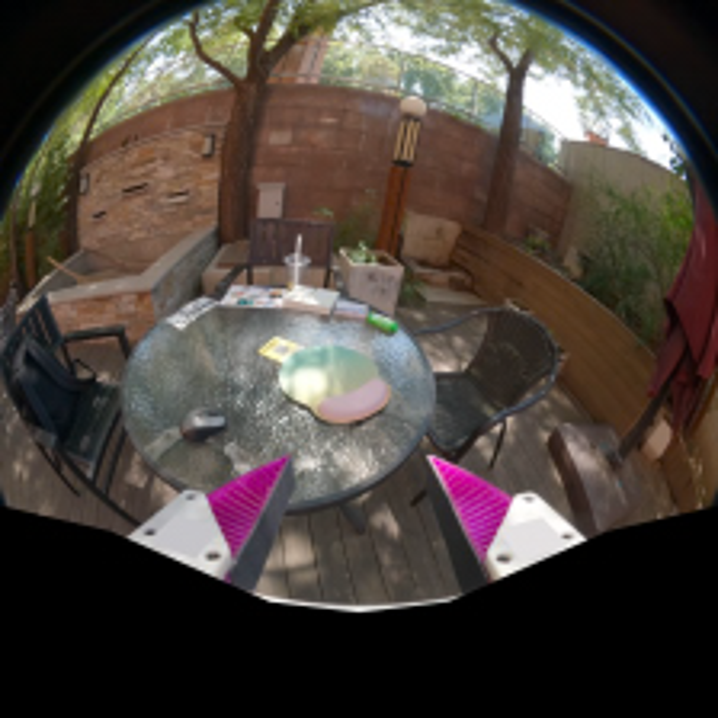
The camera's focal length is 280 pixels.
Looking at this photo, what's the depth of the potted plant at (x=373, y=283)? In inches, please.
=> about 83.4 in
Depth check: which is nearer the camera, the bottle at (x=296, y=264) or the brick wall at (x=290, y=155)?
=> the bottle
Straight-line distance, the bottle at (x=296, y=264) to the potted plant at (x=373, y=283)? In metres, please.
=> about 1.304 m
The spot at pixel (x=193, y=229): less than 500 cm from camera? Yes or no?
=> yes
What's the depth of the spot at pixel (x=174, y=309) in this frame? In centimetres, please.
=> about 190.6 cm
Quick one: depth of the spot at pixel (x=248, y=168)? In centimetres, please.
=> about 268.1 cm
